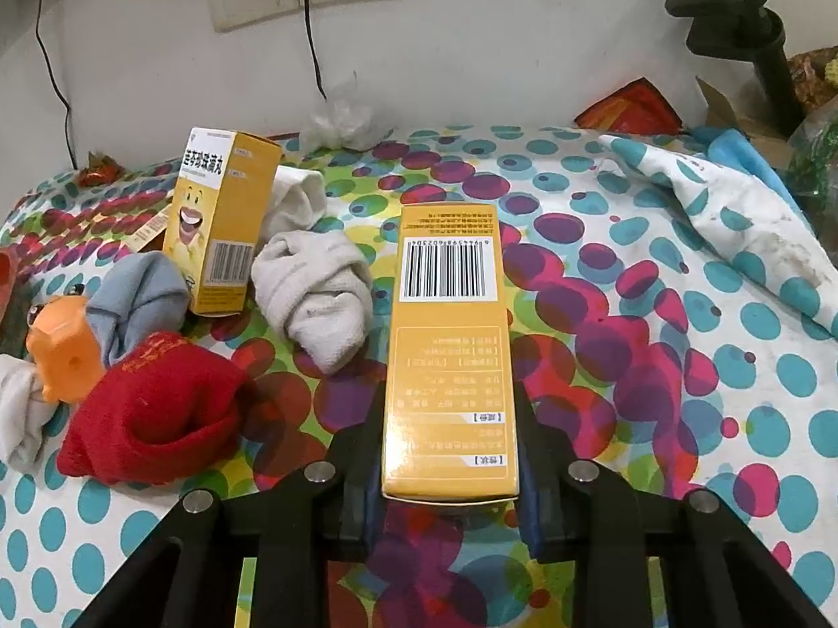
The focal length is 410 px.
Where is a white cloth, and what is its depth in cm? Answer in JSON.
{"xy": [311, 279], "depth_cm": 15.7}
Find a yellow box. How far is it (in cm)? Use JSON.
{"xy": [448, 424], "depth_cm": 8.7}
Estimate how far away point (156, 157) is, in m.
0.35
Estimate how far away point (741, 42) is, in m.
0.19
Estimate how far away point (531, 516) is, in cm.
7.1
